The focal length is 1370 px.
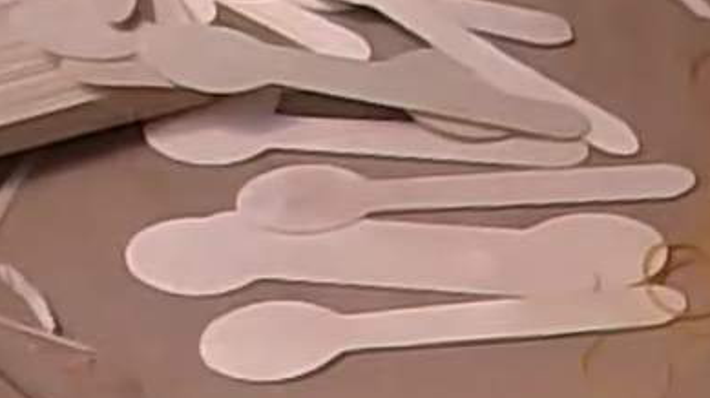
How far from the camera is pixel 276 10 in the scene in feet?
1.74

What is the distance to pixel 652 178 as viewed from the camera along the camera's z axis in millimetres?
475

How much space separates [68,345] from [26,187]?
6.8cm

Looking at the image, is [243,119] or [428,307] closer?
[428,307]

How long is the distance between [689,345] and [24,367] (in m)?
0.21

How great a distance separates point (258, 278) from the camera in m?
0.47

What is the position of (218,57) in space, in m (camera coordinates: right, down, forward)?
(-0.048, -0.050, 0.492)

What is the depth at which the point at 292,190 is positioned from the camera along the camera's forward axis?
485mm

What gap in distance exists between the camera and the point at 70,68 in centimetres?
48.8

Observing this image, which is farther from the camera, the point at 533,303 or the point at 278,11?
the point at 278,11

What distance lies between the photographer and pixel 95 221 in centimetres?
48.7

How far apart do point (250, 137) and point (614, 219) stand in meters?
0.13

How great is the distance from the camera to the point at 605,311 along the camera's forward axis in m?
0.45

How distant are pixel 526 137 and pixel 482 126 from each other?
0.02m

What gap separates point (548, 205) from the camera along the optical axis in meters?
0.47

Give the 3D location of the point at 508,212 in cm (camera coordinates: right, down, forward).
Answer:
(5.3, 0.5, 47.2)

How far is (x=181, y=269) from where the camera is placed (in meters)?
0.47

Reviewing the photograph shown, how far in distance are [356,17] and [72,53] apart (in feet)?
0.35

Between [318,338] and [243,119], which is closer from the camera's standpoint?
[318,338]

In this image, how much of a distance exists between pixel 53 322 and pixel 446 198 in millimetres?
138

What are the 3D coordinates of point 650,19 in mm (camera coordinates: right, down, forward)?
(113, -69, 517)
